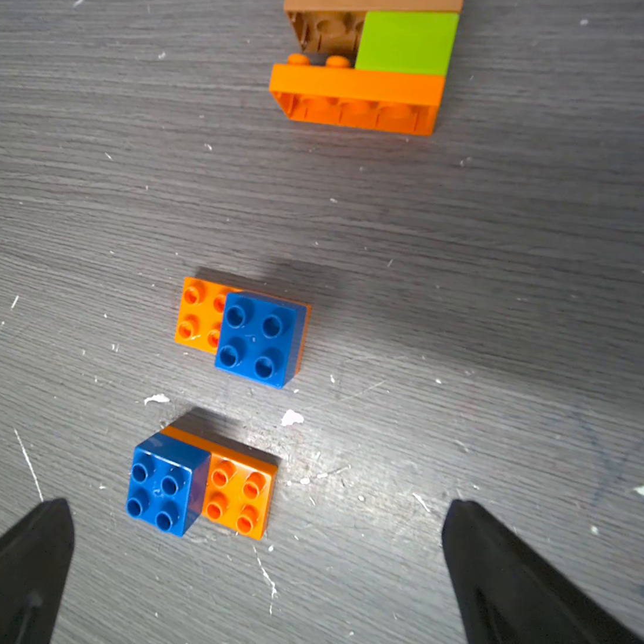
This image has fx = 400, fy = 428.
Rejecting the object shown lower in the frame, which of the blue brick at (170, 466) or the orange oblong brick at (331, 93) would be chosen?
The orange oblong brick

From the camera's perspective, is 'to the right of the orange oblong brick at (331, 93)' a wrong description of where the blue brick at (170, 466) is?
Yes

As a shutter curtain closes across the frame starting from the right, which is hidden last, the blue brick at (170, 466) or the orange oblong brick at (331, 93)?
The blue brick

